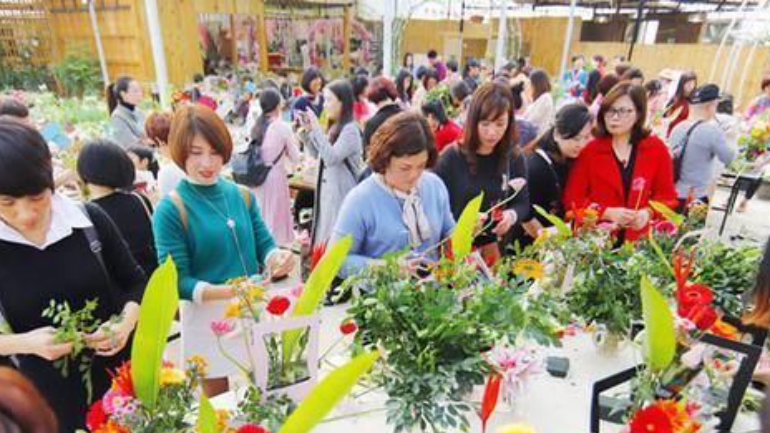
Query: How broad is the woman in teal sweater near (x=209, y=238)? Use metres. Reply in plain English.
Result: The woman in teal sweater near (x=209, y=238) is approximately 0.35 meters in width.
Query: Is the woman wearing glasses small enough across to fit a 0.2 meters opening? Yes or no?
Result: no
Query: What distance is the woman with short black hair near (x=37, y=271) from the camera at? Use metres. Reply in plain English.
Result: The estimated depth of the woman with short black hair near (x=37, y=271) from the camera is 1.58 meters.
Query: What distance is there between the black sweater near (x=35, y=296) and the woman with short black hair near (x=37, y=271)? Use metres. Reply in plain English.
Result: The distance separating the black sweater near (x=35, y=296) and the woman with short black hair near (x=37, y=271) is roughly 0.06 meters.
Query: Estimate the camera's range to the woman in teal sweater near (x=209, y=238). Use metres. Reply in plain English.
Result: The distance between the lens and the woman in teal sweater near (x=209, y=238) is 1.98 meters.
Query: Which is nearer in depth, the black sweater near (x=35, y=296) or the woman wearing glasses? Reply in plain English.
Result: Of the two, the black sweater near (x=35, y=296) and the woman wearing glasses, the one nearest the camera is the black sweater.
